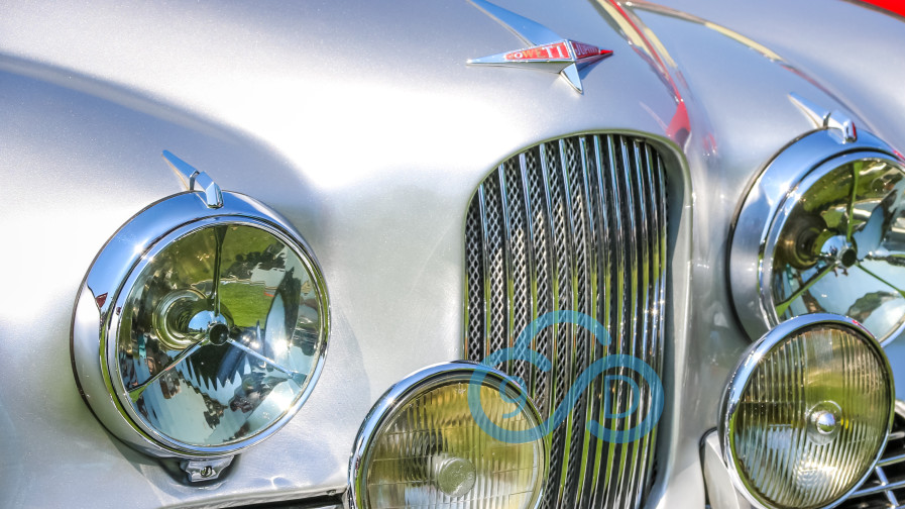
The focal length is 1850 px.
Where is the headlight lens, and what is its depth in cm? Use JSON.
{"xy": [200, 329], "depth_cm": 148.5}
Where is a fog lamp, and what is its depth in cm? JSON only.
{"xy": [449, 471], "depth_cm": 150.5}
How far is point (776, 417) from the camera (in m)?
1.65
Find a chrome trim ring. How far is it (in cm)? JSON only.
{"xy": [121, 284], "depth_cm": 146.5}
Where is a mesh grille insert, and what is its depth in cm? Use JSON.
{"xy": [593, 274], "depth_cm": 173.0}
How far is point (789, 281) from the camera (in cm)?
181.4
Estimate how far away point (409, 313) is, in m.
1.64
